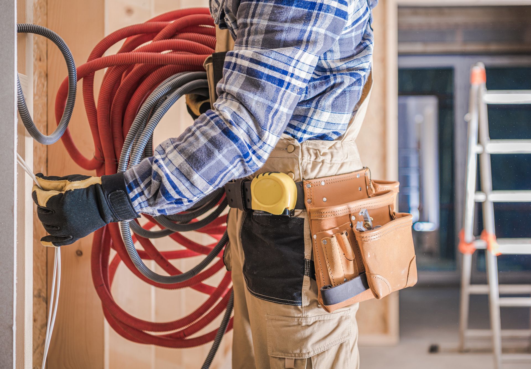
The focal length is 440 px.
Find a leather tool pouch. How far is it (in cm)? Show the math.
Pixel: (353, 247)
Opposite edges: (344, 175), (371, 297)
Apparent span = √((371 − 344)² + (297 − 175)²) = 125 px
Actual span ≈ 21.7 cm
Depth = focal length × actual span / apparent span = 440 × 21.7 / 125 = 76.4 cm
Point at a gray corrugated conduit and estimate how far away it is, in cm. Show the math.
Pixel: (70, 87)
Opposite edges: (47, 28), (48, 144)
Apparent span = √((48 − 47)² + (144 − 28)²) = 116 px
Actual span ≈ 20.9 cm
Depth = focal length × actual span / apparent span = 440 × 20.9 / 116 = 79.3 cm
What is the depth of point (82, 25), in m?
1.126
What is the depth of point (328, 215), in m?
0.745
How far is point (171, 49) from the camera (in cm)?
98.5
